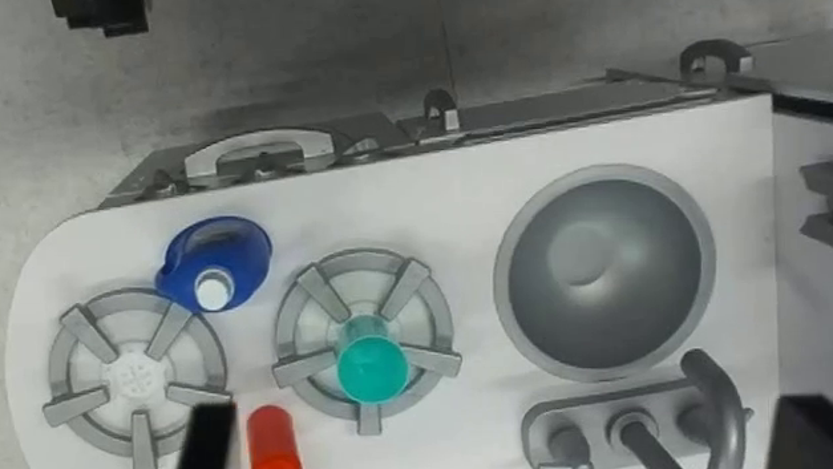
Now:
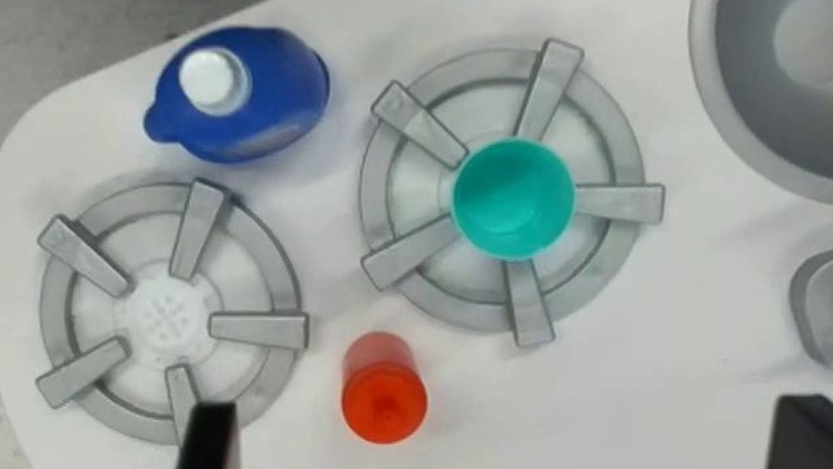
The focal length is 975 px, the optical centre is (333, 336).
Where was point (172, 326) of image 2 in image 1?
[140, 384]
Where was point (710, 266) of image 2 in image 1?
[480, 400]
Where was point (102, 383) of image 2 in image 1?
[86, 413]
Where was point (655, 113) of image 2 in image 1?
[466, 305]
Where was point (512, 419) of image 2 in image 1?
out of view
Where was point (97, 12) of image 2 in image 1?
[60, 27]
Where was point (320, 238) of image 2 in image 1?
[246, 340]
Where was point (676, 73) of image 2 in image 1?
[483, 284]
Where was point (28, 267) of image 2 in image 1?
[43, 327]
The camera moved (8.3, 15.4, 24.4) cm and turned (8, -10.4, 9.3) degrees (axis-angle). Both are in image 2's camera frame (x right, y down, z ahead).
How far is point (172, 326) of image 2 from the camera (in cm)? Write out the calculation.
Match in image 1: (140, 384)
Lens distortion: small
Without the rotation = (140, 384) rotated by (-8, 10.4, -9.3) degrees = (338, 536)
Disparity in y = 536 - 326 = 210 px
Pixels from centre = 536 - 336 = 200 px
Depth = (focal length * move down - pixels from centre * move ahead) / disparity = (975 * 15.4 - 200 * 24.4) / 210 = (15015 - 4880) / 210 = 10135 / 210 = 48.3 cm
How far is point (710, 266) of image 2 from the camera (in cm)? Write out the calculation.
Match in image 1: (480, 400)
Lens distortion: small
Without the rotation = (480, 400) rotated by (-8, 10.4, -9.3) degrees = (693, 504)
Disparity in y = 504 - 266 = 238 px
Pixels from centre = 504 - 336 = 168 px
Depth = (focal length * move down - pixels from centre * move ahead) / disparity = (975 * 15.4 - 168 * 24.4) / 238 = (15015 - 4099.2) / 238 = 10915.8 / 238 = 45.9 cm
